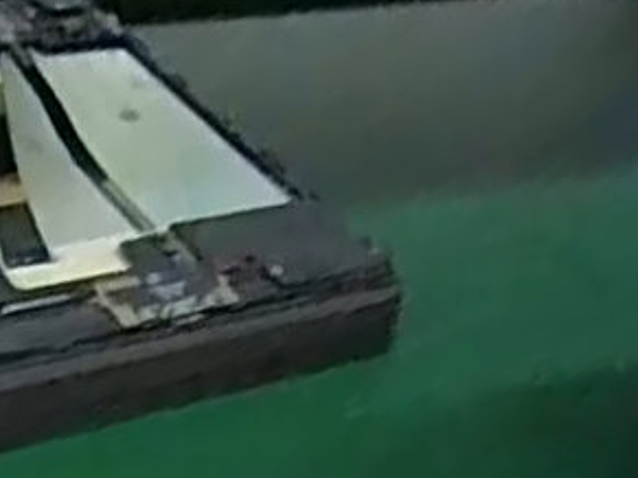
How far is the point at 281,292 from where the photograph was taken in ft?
1.34

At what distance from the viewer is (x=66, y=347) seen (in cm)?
38.3

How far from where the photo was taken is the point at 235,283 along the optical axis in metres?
0.41

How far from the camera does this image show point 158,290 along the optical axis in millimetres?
405

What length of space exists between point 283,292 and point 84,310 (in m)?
0.06

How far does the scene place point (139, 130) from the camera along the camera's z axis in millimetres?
513

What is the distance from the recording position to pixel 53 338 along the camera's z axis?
0.39m

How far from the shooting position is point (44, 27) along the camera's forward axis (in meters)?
0.56

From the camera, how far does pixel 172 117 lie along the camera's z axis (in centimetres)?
51.7

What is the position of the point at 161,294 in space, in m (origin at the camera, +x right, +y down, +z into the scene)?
(-0.045, 0.016, 0.403)

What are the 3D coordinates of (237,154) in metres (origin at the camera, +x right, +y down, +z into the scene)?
(-0.028, -0.029, 0.496)

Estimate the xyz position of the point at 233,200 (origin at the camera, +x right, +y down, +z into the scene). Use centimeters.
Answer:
(-2.9, -1.3, 48.2)

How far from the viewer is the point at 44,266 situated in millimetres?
412
